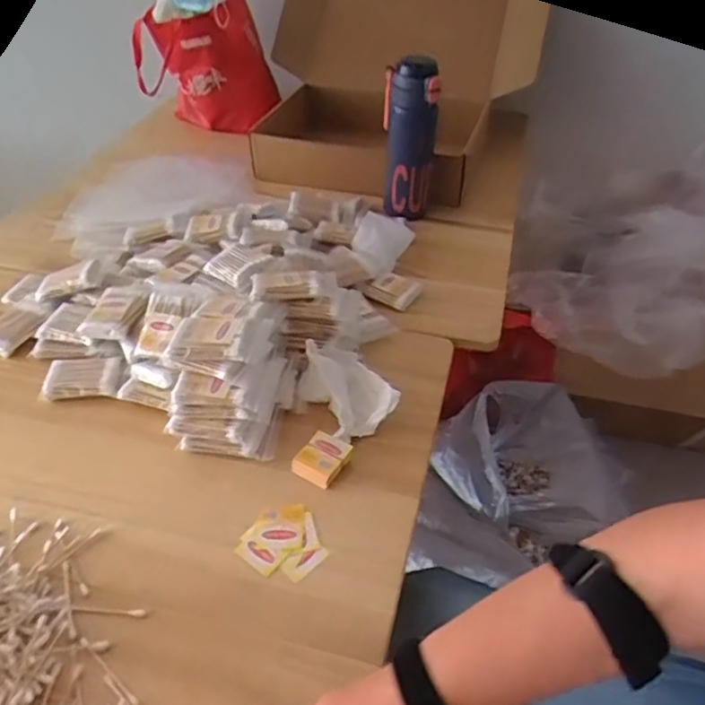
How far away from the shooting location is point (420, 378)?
0.691 metres

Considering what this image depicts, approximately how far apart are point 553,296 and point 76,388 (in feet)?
2.514

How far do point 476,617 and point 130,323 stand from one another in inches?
19.47

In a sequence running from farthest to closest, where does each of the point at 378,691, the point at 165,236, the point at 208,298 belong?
the point at 165,236 → the point at 208,298 → the point at 378,691

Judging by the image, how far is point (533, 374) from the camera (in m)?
1.233

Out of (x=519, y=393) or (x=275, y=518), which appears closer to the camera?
(x=275, y=518)

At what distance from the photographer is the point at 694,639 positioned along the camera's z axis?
320mm

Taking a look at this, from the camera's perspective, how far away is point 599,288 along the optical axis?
39.94 inches

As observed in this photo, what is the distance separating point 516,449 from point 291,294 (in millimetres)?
540

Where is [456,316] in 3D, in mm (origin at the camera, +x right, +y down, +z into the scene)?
(129, -45, 757)

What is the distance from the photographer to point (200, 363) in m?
0.578

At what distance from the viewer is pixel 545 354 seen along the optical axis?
118.2cm

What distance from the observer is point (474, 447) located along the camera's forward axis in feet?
3.338

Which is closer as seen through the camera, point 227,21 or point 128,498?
point 128,498

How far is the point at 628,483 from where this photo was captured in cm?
122.4

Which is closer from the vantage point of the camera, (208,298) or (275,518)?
(275,518)

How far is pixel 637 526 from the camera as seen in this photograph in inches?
13.21

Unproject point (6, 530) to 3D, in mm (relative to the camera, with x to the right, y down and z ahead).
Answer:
(-302, 156, 537)

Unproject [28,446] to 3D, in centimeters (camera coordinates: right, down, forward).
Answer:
(-32.1, 9.3, 60.9)

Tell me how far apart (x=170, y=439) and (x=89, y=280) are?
25.6cm

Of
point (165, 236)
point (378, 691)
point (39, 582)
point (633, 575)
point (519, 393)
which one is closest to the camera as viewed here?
point (633, 575)

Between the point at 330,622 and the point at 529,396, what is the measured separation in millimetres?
607

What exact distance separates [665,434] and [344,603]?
880 millimetres
